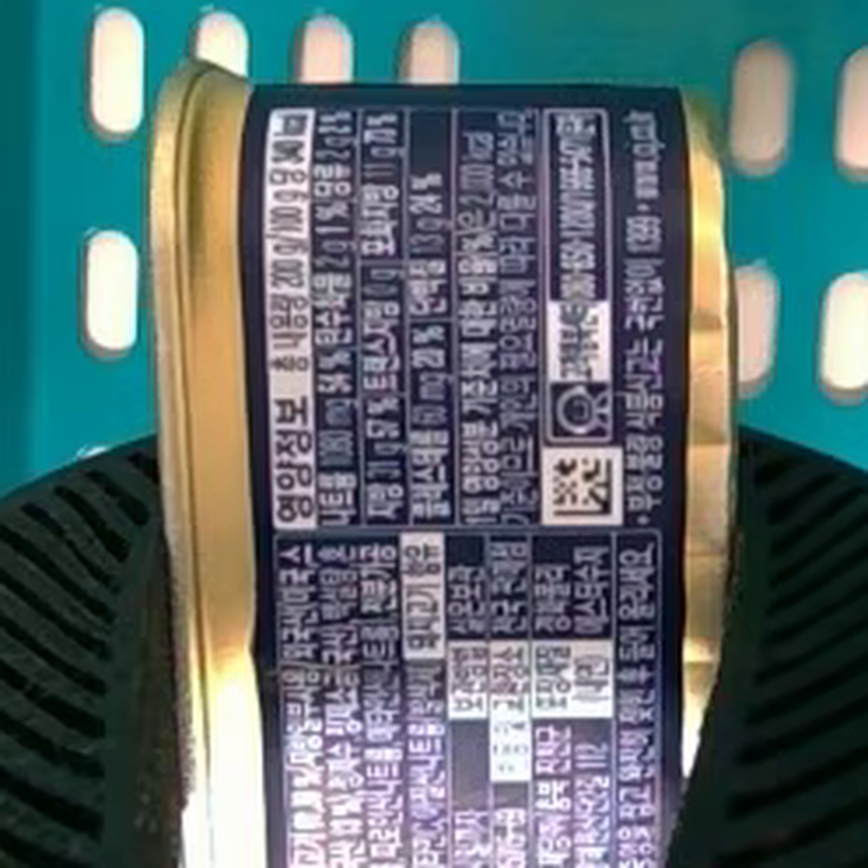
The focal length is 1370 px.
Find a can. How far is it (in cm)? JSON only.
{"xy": [449, 302], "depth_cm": 11.4}
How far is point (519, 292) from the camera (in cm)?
11.4
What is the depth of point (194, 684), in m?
0.116
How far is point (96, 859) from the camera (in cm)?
8.1
